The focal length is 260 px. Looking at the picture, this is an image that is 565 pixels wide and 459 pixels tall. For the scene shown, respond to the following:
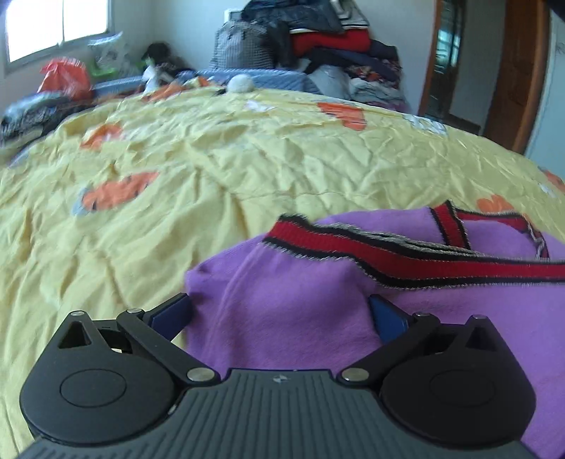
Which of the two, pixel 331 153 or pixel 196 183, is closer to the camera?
pixel 196 183

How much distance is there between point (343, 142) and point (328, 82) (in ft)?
5.018

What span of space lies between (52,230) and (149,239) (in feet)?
0.389

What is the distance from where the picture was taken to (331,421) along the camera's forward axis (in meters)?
0.043

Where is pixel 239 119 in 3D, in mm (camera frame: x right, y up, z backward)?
(-61, 182, -375)

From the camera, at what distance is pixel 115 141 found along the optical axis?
0.312m

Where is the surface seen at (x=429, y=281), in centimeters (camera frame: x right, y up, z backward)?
(9.7, -2.8, -15.0)

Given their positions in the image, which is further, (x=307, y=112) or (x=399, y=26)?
(x=399, y=26)

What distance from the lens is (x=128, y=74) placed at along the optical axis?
1.641 m

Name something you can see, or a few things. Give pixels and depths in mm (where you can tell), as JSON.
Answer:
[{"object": "yellow bedspread", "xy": [176, 169], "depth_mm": 249}, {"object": "orange bag", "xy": [65, 77]}, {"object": "purple knit garment", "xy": [293, 311], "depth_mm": 131}]

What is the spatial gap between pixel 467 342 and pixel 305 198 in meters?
0.179

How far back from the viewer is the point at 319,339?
123mm

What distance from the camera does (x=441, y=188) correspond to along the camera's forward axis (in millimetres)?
262

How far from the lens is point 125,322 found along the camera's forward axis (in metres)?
0.080

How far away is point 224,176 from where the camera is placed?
24.6 cm

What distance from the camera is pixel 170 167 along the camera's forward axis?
0.252 m

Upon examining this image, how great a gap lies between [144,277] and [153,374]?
11.6cm

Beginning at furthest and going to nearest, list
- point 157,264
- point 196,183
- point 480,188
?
point 480,188
point 196,183
point 157,264
